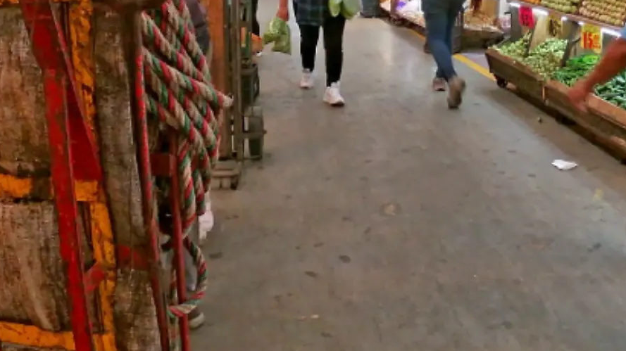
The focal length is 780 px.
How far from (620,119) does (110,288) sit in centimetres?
454

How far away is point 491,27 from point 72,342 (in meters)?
9.35

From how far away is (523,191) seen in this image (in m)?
5.06

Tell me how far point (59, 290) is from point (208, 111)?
0.53m

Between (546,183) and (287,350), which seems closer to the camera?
(287,350)

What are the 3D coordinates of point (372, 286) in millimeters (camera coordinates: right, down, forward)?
(279, 537, 3858)

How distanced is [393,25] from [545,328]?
31.7ft

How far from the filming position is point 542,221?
181 inches

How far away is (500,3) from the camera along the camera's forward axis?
10315 mm

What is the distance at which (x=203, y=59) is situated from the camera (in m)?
1.88

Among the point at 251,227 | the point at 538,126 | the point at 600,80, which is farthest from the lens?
the point at 538,126

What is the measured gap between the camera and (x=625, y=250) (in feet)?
13.9

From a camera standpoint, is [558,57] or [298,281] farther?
[558,57]

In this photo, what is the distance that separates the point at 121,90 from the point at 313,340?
2.12m

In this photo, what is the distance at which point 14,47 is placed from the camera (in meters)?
1.48

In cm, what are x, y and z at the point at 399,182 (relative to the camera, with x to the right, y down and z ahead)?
(57, 4, 525)

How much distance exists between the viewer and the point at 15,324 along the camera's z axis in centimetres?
169

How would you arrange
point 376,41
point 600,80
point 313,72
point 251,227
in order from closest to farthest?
point 600,80
point 251,227
point 313,72
point 376,41

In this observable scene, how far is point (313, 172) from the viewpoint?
216 inches

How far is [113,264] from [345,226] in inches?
119

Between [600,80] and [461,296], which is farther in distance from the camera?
[461,296]

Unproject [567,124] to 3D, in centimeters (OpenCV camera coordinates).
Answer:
(205, -42, 653)

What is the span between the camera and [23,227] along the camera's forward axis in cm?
160
